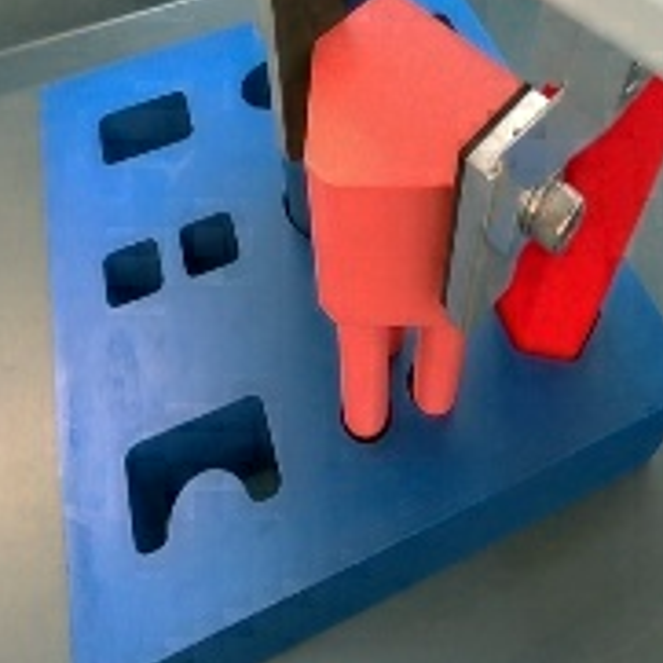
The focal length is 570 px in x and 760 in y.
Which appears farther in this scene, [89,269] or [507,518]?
[89,269]

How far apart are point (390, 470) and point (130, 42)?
1.018 feet

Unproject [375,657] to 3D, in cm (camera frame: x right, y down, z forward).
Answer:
(1.7, 9.4, 22.1)

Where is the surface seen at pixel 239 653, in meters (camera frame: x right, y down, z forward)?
(-0.032, 0.085, 0.204)

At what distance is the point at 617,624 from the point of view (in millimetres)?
220

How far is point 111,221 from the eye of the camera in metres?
0.25

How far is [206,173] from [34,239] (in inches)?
4.78

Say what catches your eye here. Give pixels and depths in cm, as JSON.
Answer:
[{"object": "blue board", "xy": [64, 360], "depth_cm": 22.5}]

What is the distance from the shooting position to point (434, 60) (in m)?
0.14

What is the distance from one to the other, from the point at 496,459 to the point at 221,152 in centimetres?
16.3

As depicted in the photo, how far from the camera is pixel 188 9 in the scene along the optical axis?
15.99 inches

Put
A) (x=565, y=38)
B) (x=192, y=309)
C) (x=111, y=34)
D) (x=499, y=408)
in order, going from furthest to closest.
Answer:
(x=111, y=34) > (x=192, y=309) > (x=499, y=408) > (x=565, y=38)

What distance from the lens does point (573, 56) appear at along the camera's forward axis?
3.60 inches

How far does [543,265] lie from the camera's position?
18.8 cm

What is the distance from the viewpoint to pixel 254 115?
11.03 inches

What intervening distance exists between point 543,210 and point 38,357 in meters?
0.26

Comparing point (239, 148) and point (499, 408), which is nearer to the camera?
point (499, 408)

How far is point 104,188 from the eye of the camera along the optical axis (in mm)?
263
